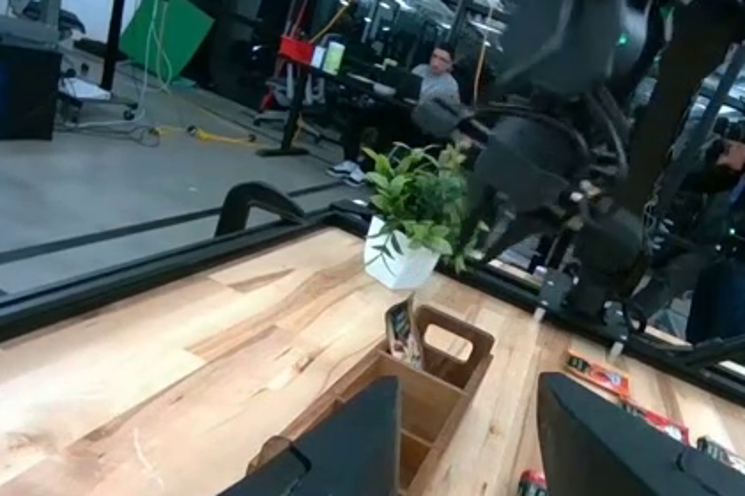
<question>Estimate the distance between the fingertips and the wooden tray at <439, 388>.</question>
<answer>29.2cm</answer>
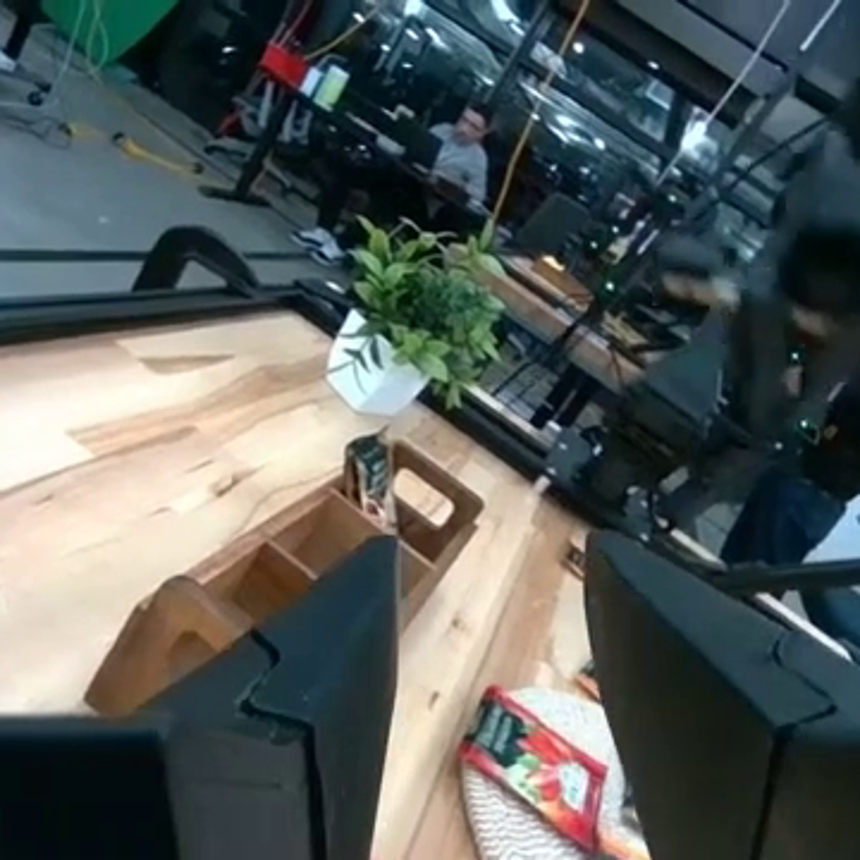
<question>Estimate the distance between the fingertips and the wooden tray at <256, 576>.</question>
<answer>24.7cm</answer>
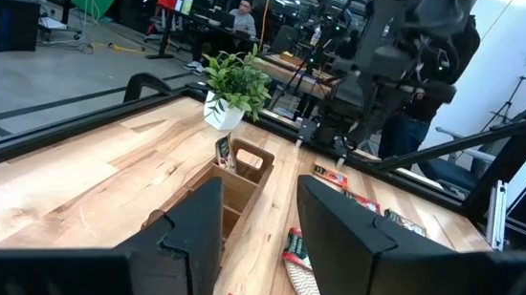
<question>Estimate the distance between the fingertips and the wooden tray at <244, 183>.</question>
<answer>29.3cm</answer>
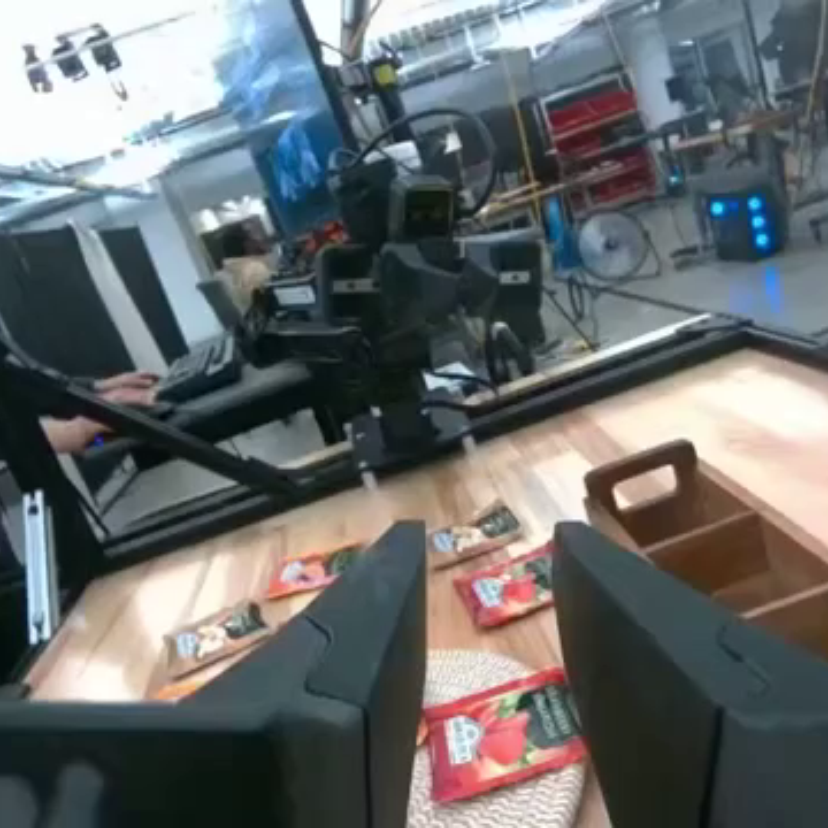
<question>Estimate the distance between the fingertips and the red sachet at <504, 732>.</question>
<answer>27.1cm</answer>
